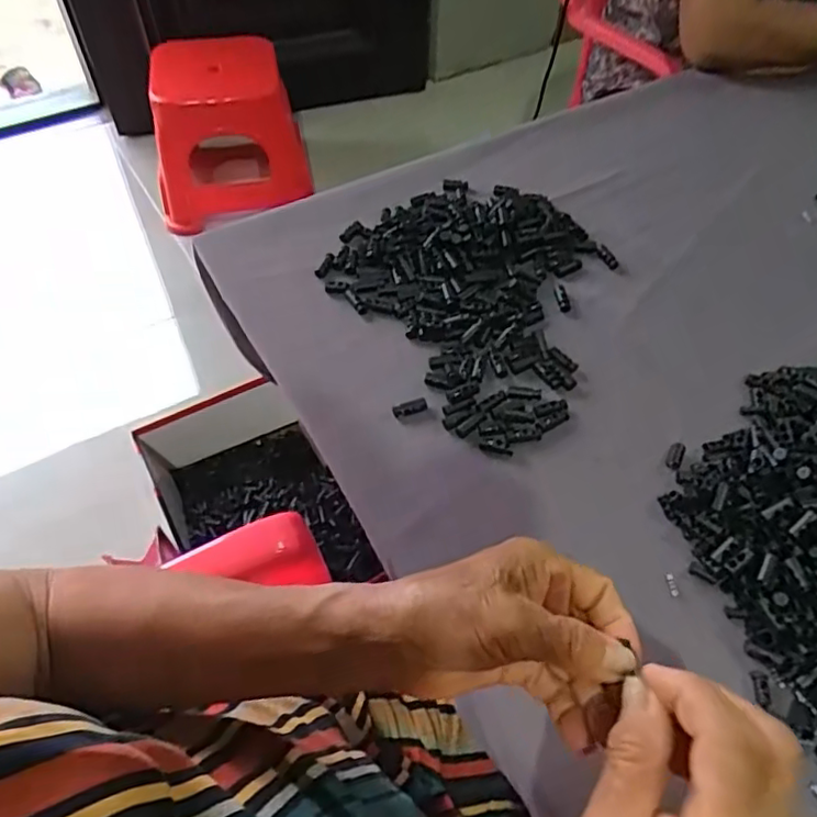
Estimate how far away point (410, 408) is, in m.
0.460
